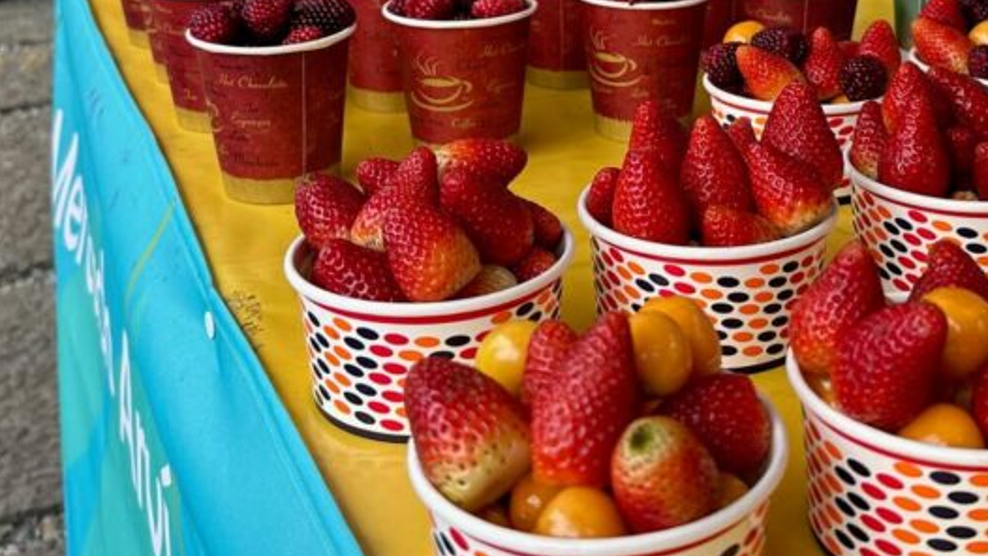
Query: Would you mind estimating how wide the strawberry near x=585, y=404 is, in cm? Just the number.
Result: 3.2
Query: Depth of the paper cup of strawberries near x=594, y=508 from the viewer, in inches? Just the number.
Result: 19.7
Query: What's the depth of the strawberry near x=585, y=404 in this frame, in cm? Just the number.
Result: 51.3
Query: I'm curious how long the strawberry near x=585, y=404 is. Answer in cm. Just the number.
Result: 5.3
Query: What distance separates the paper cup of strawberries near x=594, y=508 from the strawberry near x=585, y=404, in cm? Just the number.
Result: 3.0
